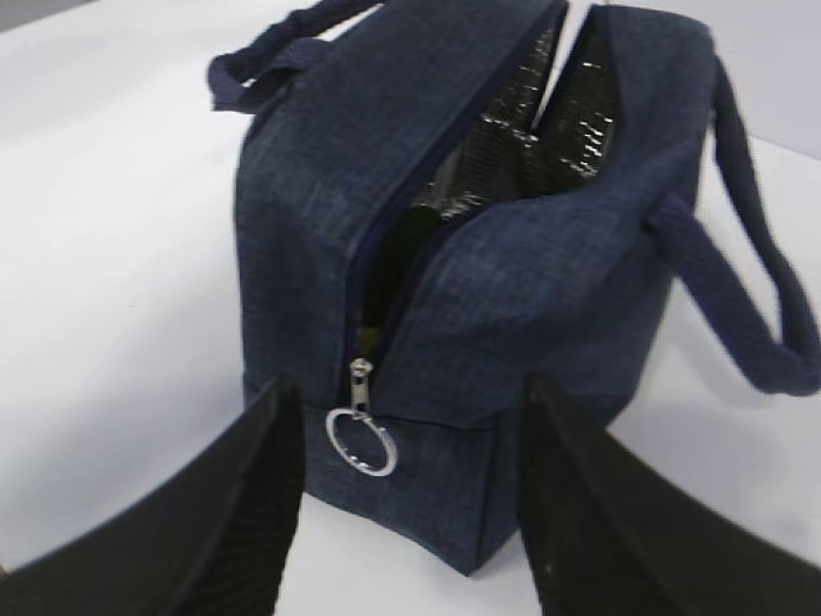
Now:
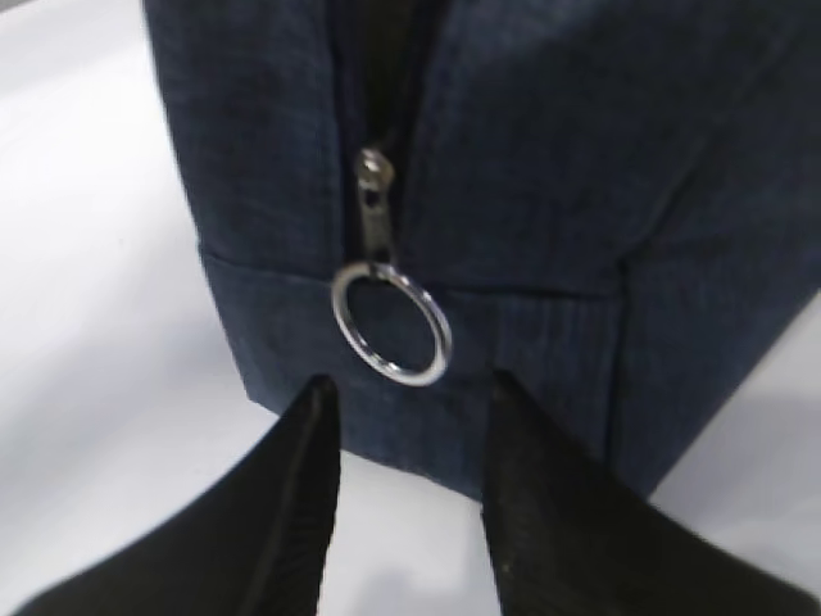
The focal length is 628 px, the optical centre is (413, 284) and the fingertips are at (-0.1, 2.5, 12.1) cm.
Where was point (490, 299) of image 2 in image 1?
[421, 426]
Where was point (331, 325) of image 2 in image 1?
[323, 432]
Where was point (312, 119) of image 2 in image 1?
[330, 337]
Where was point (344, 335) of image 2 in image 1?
[330, 440]
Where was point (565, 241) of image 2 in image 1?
[461, 407]
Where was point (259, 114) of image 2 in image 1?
[299, 329]
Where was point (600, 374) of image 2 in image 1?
[482, 468]
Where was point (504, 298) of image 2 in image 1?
[429, 426]
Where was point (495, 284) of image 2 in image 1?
[424, 420]
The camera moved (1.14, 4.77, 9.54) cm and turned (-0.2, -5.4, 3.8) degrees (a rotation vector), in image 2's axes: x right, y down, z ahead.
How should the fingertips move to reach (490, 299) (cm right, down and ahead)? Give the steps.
In image 1: (421, 426)
Lens distortion: small
Corrected for the turn = (421, 426) rotated by (0.2, 5.4, -3.8) degrees = (490, 422)
Shift in y = 422 − 299 = 123 px
Pixels from centre = 422 − 284 = 138 px
Depth = (focal length × move down − pixels from centre × move ahead) / shift = (628 × 4.77 − 138 × 9.54) / 123 = (2995.56 − 1316.52) / 123 = 1679.04 / 123 = 13.7 cm
Right of the camera = (x − centre x) × depth / focal length = (490 − 413) × 13.7 / 628 = 1.7 cm
Down from the camera = (y − centre y) × depth / focal length = (299 − 284) × 13.7 / 628 = 0.3 cm
From the fingertips = (right, down, depth) − fingertips = (1.7, 0.3, 13.7) − (-0.1, 2.5, 12.1) = (1.8, -2.2, 1.6) cm
Between the fingers? no
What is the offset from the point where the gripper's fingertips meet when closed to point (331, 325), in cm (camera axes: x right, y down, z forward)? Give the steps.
In image 1: (323, 432)
Lens distortion: small
Corrected for the turn = (323, 432) rotated by (0.2, 5.4, -3.8) degrees = (393, 432)
Shift in y = 432 − 325 = 107 px
Pixels from centre = 432 − 284 = 148 px
Depth = (focal length × move down − pixels from centre × move ahead) / shift = (628 × 4.77 − 148 × 9.54) / 107 = (2995.56 − 1411.92) / 107 = 1583.64 / 107 = 14.8 cm
Right of the camera = (x − centre x) × depth / focal length = (331 − 413) × 14.8 / 628 = -1.9 cm
Down from the camera = (y − centre y) × depth / focal length = (325 − 284) × 14.8 / 628 = 1.0 cm
From the fingertips = (right, down, depth) − fingertips = (-1.9, 1.0, 14.8) − (-0.1, 2.5, 12.1) = (-1.8, -1.5, 2.7) cm
Between the fingers? no
